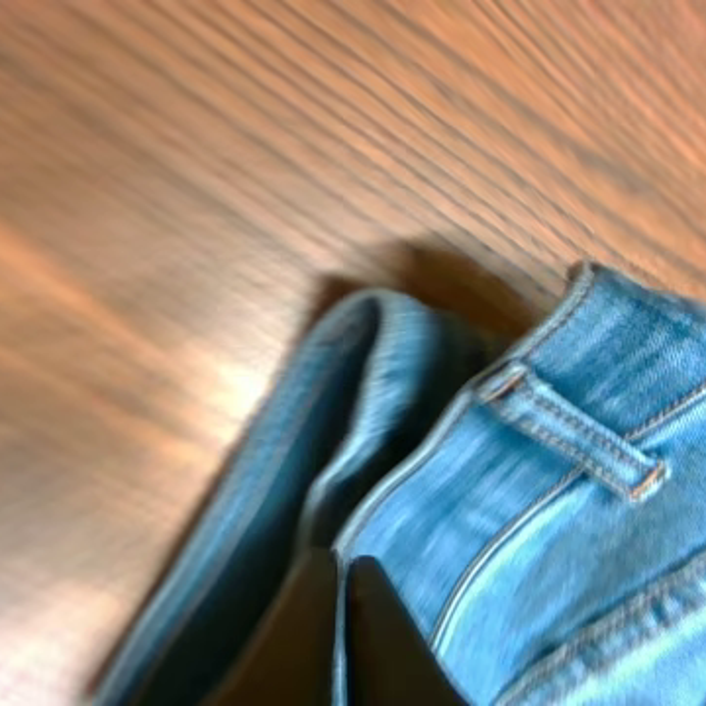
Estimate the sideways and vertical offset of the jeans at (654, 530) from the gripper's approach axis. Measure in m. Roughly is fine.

right 0.08 / down 0.04

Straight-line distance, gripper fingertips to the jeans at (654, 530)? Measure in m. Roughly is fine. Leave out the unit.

0.10

